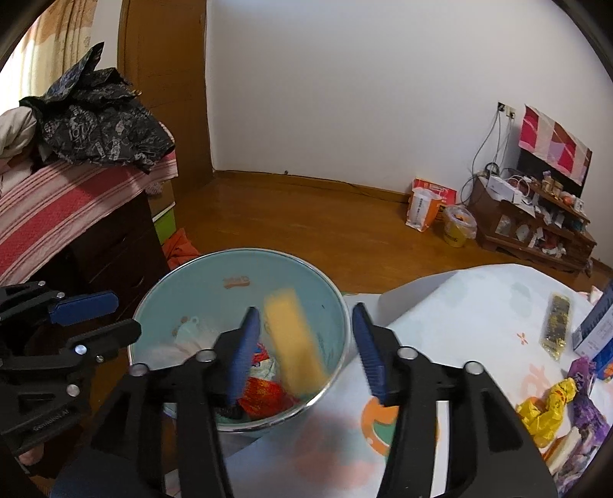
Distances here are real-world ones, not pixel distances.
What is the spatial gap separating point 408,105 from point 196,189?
192.3 cm

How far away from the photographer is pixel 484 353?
0.157 meters

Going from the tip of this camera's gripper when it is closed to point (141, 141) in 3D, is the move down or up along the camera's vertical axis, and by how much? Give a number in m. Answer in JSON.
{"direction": "up", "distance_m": 0.311}

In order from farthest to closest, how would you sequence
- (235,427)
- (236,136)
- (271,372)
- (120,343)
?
(236,136) → (271,372) → (235,427) → (120,343)

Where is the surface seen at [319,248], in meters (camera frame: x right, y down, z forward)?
(0.092, -0.014, 1.315)

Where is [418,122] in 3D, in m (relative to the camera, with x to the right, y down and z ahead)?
(0.854, -0.951, 1.411)

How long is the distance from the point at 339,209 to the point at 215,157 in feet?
4.621

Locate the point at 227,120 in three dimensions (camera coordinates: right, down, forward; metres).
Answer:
(-0.696, -1.198, 1.858)

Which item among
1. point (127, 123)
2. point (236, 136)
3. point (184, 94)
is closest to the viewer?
point (127, 123)

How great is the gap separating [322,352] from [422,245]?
130.1cm

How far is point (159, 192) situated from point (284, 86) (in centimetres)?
125.7

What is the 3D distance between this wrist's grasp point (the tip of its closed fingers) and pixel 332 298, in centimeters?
11.5

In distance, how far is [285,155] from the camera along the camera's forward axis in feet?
6.352

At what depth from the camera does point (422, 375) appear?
0.061 metres

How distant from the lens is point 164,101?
1257 mm

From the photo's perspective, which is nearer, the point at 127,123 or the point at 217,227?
the point at 127,123

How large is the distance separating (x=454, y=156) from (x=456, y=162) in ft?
0.172

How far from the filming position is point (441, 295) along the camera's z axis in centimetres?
21.8

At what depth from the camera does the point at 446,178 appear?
157.3 centimetres

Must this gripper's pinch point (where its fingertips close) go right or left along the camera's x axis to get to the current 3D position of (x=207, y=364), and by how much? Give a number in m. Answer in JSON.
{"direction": "left", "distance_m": 0.034}

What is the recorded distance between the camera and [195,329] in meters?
0.299

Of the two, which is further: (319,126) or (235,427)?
(319,126)

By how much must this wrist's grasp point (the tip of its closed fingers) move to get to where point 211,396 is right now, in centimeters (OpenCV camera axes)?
(-3.0, 0.9, -6.9)

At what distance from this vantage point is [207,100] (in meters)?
1.769

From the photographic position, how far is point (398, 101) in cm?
137.0

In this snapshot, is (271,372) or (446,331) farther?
(271,372)

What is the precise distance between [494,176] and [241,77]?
6.950ft
